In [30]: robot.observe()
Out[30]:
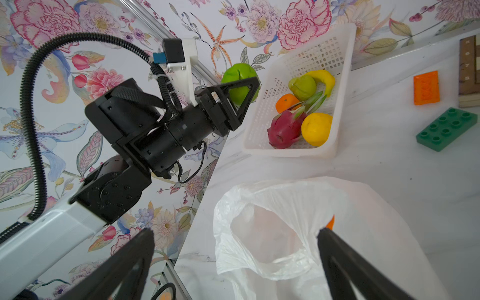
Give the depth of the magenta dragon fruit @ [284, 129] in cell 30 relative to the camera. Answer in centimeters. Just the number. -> 43.8
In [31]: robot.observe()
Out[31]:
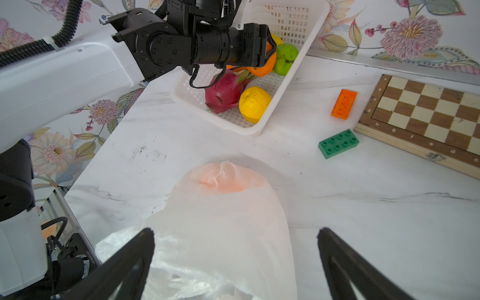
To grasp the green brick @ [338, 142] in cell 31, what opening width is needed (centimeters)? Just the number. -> 3.5
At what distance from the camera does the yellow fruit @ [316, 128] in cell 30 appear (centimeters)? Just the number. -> 37.5
